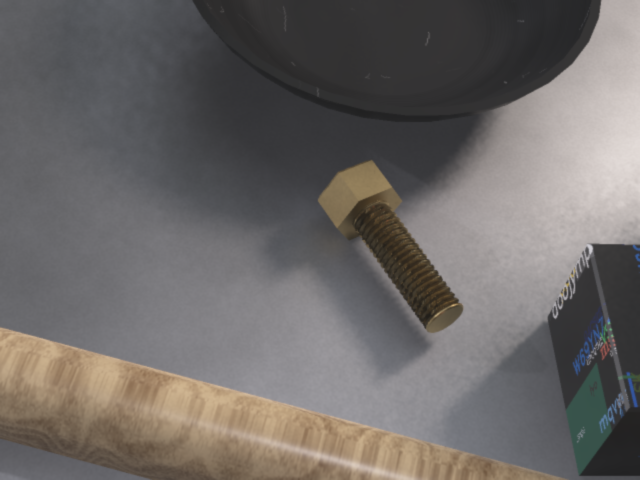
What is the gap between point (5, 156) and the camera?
0.336m

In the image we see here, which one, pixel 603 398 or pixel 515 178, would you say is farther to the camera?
pixel 515 178

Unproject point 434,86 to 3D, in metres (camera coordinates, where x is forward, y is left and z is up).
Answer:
(0.367, -0.035, 0.047)

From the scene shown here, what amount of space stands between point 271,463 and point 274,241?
0.266 ft

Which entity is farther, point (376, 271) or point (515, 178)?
point (515, 178)

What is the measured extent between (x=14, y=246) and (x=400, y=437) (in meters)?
0.118

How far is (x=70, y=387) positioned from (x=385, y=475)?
74 mm

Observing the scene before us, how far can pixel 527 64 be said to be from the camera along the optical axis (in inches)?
14.26

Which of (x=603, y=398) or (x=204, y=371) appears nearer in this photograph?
(x=603, y=398)

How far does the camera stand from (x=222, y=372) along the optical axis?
306mm

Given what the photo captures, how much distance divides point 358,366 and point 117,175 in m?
0.089

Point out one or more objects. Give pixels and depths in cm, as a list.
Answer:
- bolt (389,242): 31.9 cm

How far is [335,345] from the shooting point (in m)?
0.314

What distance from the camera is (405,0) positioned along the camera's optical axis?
388 mm

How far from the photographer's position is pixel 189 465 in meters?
0.269

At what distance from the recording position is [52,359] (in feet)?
0.898

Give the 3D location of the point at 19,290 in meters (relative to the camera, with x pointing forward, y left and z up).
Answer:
(0.312, 0.079, -0.013)

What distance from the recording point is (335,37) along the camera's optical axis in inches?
14.72
